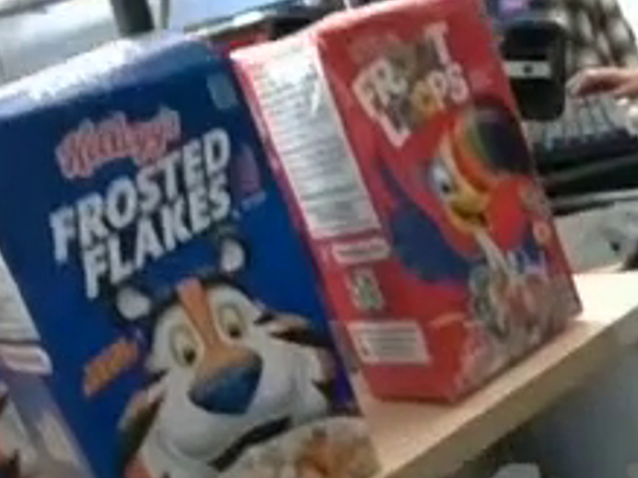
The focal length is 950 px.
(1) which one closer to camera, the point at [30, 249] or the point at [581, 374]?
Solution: point at [30, 249]
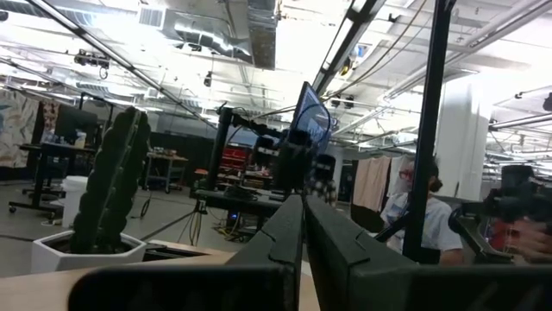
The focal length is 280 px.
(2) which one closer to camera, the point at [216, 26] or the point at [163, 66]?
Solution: point at [216, 26]
